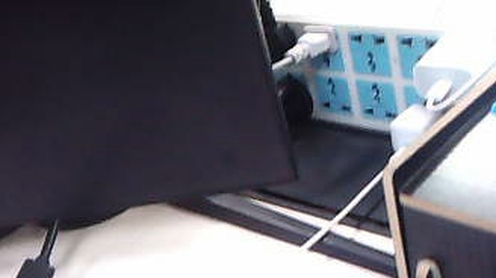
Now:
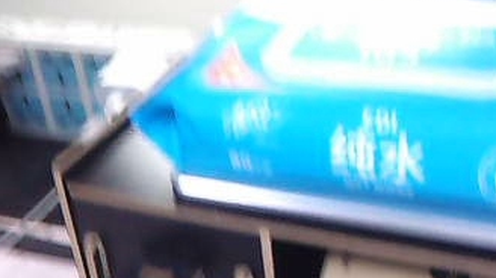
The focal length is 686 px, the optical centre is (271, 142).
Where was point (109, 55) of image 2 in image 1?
[429, 31]
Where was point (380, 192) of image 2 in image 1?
out of view
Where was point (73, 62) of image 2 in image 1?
[386, 41]
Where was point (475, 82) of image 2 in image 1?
out of view
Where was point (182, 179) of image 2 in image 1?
out of view
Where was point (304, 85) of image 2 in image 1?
out of view
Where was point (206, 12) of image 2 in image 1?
out of view
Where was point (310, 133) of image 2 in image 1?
out of view
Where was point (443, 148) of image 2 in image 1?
out of view
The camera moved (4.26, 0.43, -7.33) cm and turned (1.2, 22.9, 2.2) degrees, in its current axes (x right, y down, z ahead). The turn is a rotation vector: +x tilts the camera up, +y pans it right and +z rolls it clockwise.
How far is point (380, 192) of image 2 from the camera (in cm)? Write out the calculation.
In image 1: out of view, so can't triangulate
Estimated depth ≈ 28.0 cm
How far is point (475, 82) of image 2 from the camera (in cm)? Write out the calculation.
In image 1: out of view, so can't triangulate
Estimated depth ≈ 27.9 cm
